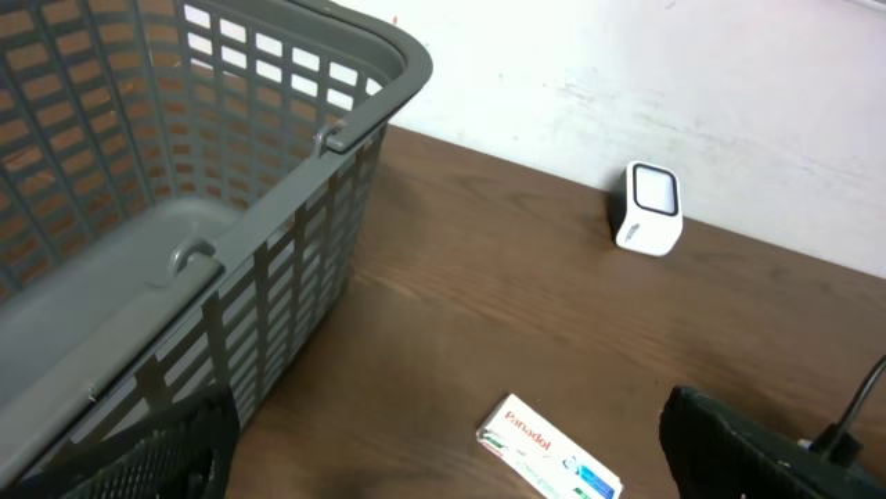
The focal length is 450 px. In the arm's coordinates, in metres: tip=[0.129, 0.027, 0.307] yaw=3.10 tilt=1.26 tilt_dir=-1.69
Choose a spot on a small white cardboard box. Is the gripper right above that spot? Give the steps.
Small white cardboard box: pixel (568, 476)
Where the gripper would land: below the image
Gap right in the image: about 0.181 m
Gap up in the image: about 0.096 m
Image right, in the arm's axes = (cos(yaw), sin(yaw)) = (cos(3.10), sin(3.10)) = (-0.999, 0.042)
Image up, in the arm's axes = (-sin(yaw), cos(yaw)) = (-0.042, -0.999)
Move = gap right * image right + gap up * image up = 0.181 * (-0.999, 0.042) + 0.096 * (-0.042, -0.999) = (-0.185, -0.088) m
Goal = tip + move = (0.129, 0.027) + (-0.185, -0.088) = (-0.056, -0.061) m
Length of the move = sqrt((-0.185)^2 + (-0.088)^2) = 0.205 m
Lined up (within 0.02 m)? 0.205 >= 0.02, so no
